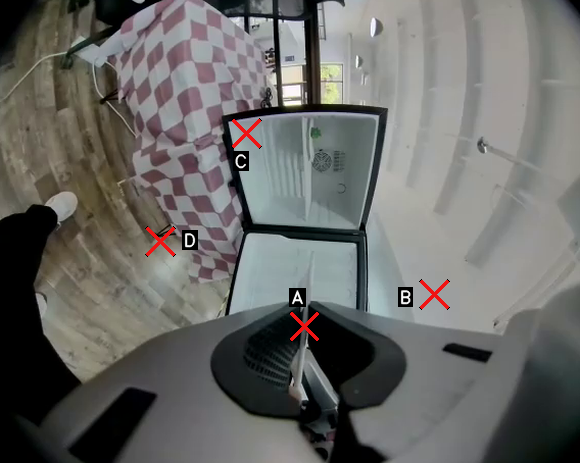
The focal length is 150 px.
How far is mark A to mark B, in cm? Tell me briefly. From mark A to mark B it is 243.3cm.
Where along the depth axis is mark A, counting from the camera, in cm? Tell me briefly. The photo places mark A at a depth of 9.9cm.
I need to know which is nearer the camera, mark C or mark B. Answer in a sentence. Looking at mark C and mark B, the camera sits closer to mark C.
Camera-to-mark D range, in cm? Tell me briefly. The depth of mark D is 92.2cm.
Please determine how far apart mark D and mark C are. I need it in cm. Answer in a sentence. In the real scene, mark D and mark C are separated by 97.2cm, point to point.
